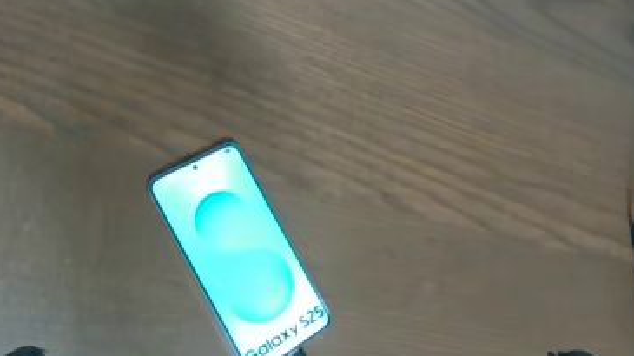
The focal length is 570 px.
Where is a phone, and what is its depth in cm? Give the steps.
Pixel: (250, 275)
Edge pixels: (189, 157), (292, 350)
Size in pixels = sqrt((292 - 189)^2 + (350 - 157)^2) = 219 px
Real size ≈ 14.8 cm
Depth = focal length * real size / size in pixels = 570 * 14.8 / 219 = 38.5 cm
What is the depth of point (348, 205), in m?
0.432
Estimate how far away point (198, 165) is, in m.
0.384
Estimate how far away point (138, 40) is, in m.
0.395
